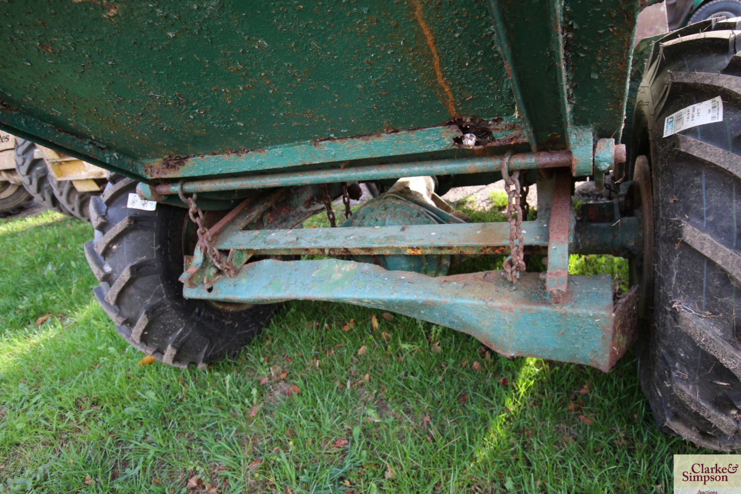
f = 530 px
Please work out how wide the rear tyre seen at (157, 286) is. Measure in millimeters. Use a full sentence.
In reality, the rear tyre seen at (157, 286) is 301 millimeters wide.
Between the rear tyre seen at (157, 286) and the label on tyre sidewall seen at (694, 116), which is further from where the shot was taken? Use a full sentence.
Measured from the camera, the farther of the label on tyre sidewall seen at (694, 116) and the rear tyre seen at (157, 286) is the rear tyre.
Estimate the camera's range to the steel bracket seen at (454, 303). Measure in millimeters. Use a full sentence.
The camera is separated from the steel bracket seen at (454, 303) by 1184 millimeters.
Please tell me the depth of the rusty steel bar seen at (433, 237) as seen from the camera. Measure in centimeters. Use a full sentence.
The rusty steel bar seen at (433, 237) sits 127.2 centimeters from the camera.
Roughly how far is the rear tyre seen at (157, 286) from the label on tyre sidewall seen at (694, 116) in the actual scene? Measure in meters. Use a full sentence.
Measured in 3D, the distance from the rear tyre seen at (157, 286) to the label on tyre sidewall seen at (694, 116) is 1.393 meters.
